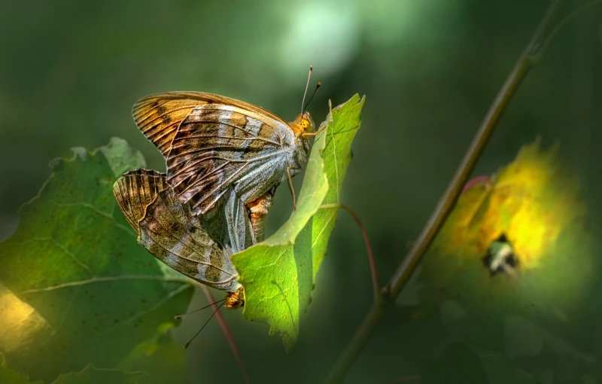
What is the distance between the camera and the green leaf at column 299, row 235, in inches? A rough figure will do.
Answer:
Estimated at 5 in.
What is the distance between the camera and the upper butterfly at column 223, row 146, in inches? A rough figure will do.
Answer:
Estimated at 7 in.
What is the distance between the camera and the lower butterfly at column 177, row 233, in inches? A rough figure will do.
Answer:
Estimated at 6 in.
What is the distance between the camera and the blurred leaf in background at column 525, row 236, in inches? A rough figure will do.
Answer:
Estimated at 7 in.
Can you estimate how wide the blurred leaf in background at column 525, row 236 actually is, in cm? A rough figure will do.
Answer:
Maybe 5 cm.
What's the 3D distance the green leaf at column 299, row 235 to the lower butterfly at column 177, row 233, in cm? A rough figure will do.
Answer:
Estimated: 3 cm.
